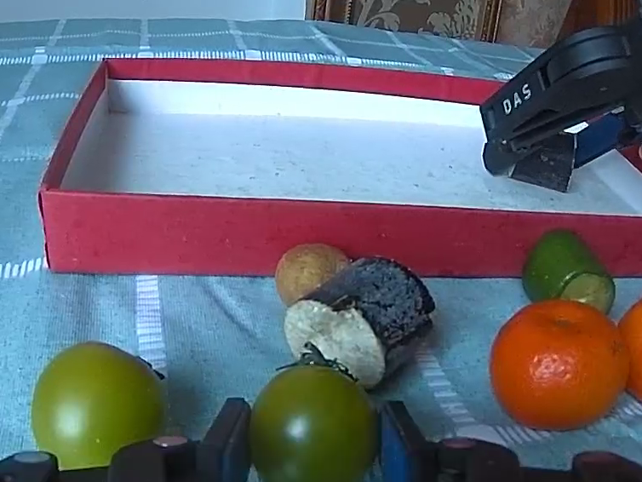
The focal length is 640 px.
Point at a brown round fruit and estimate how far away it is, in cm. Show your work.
Position in the image: (306, 264)
Edge pixels: (275, 287), (334, 248)
Apparent size = √((334 − 275)² + (287 − 248)²) = 71 px
True size ≈ 2.4 cm
Distance = focal length × true size ÷ apparent size = 640 × 2.4 ÷ 71 = 21.6 cm
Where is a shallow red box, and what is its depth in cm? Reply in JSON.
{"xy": [183, 164], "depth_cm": 30.9}
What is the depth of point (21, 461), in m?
0.090
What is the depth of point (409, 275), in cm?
19.2
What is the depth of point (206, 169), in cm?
30.7
